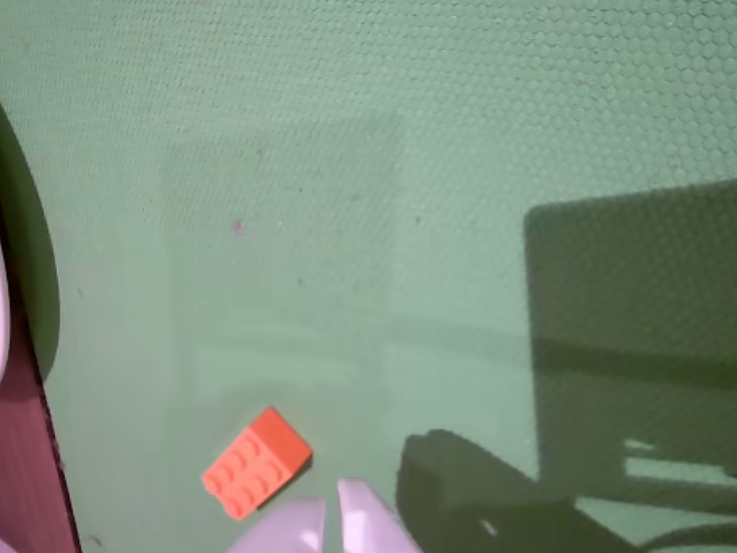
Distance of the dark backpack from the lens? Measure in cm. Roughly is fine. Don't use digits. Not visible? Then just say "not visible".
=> not visible
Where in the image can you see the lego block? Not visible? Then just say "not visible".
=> (256, 462)
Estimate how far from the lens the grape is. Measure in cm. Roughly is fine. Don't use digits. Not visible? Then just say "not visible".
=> not visible
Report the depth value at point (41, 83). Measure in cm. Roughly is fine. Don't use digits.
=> Fifteen centimetres
